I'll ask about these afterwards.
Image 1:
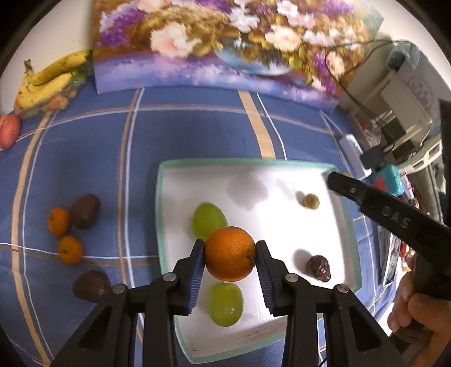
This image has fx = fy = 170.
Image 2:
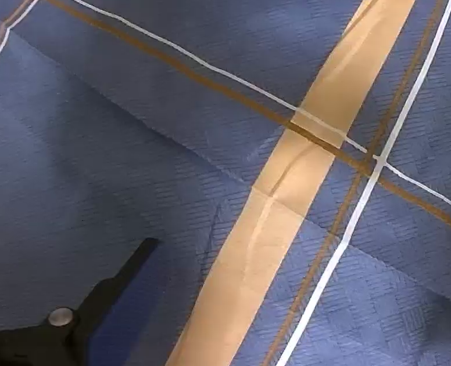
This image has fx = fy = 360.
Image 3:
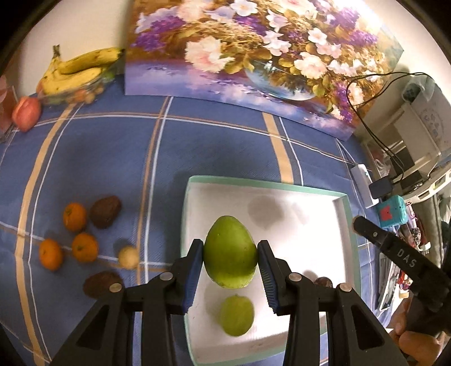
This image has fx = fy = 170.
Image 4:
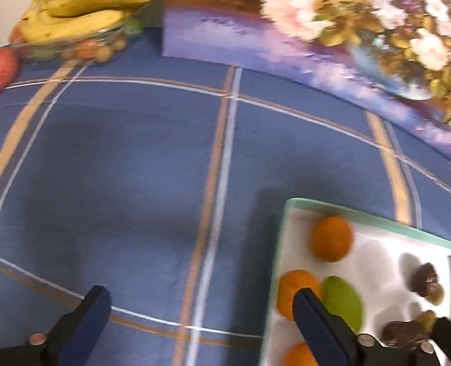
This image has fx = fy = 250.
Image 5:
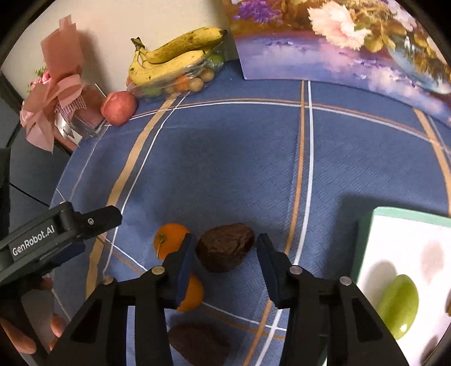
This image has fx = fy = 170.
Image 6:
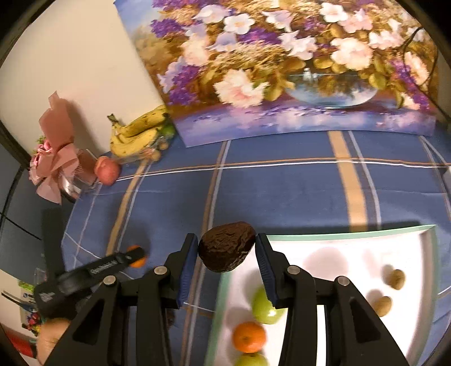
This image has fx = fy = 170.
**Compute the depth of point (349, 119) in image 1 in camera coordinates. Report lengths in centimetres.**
46.3 centimetres

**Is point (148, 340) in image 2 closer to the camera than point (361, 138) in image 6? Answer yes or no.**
yes

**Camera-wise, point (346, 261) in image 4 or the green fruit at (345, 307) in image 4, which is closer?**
the green fruit at (345, 307) in image 4

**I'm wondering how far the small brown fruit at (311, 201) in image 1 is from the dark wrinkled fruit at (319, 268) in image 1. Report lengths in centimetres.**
10.0 centimetres

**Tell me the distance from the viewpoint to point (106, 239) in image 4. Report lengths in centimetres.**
16.2 centimetres

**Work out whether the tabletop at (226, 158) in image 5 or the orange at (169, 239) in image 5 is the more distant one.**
the tabletop

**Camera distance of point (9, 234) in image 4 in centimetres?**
14.4 centimetres

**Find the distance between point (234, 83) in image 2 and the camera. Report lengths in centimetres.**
16.5 centimetres

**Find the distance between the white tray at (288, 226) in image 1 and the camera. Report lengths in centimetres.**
23.6 centimetres

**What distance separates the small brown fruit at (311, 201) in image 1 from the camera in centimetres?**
24.3 centimetres

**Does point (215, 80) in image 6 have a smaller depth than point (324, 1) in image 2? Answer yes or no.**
no

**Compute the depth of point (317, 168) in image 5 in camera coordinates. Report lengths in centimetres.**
13.9 centimetres

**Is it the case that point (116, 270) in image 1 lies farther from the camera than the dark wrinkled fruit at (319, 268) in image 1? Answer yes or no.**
no

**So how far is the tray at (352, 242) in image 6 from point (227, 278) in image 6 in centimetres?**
15.9 centimetres

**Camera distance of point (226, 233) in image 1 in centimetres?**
10.9 centimetres

